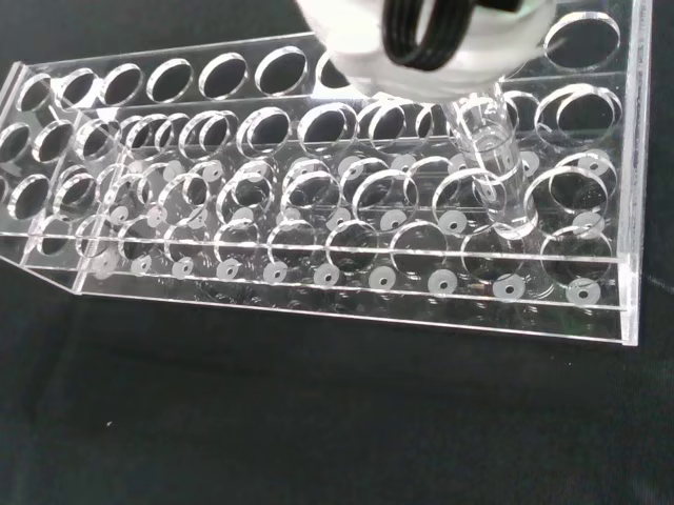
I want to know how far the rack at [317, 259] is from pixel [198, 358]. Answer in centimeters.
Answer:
approximately 6.5 cm
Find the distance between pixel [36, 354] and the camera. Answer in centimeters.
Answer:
approximately 30.6 cm
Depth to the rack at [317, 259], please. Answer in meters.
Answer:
approximately 0.263 m
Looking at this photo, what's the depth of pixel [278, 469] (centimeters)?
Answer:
approximately 23.6 cm
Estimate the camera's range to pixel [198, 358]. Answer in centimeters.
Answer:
approximately 26.9 cm
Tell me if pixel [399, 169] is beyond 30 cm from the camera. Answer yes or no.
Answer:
no
